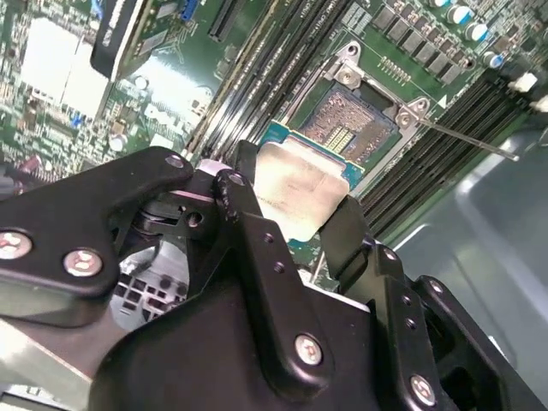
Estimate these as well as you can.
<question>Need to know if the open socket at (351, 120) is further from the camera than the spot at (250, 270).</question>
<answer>yes</answer>
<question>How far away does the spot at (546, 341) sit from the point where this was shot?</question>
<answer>around 15.2 cm</answer>
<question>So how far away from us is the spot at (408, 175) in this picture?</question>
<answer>around 23.5 cm</answer>
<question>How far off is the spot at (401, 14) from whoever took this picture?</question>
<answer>around 18.1 cm</answer>
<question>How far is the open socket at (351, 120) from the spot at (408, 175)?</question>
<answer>around 6.0 cm</answer>
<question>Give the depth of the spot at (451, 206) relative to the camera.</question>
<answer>around 23.8 cm</answer>
